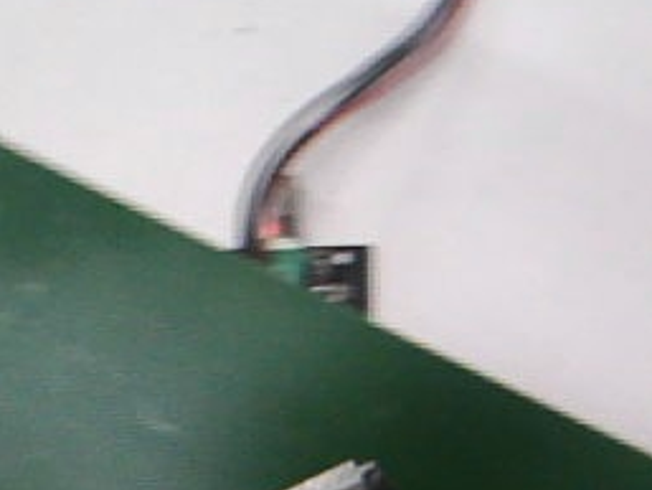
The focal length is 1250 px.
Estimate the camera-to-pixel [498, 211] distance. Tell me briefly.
The camera is separated from pixel [498, 211] by 0.284 m.

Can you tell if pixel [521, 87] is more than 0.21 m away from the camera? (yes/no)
yes

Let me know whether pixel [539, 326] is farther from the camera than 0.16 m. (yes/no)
yes

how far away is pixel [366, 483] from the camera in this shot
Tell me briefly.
Pixel [366, 483] appears at a camera distance of 0.140 m.

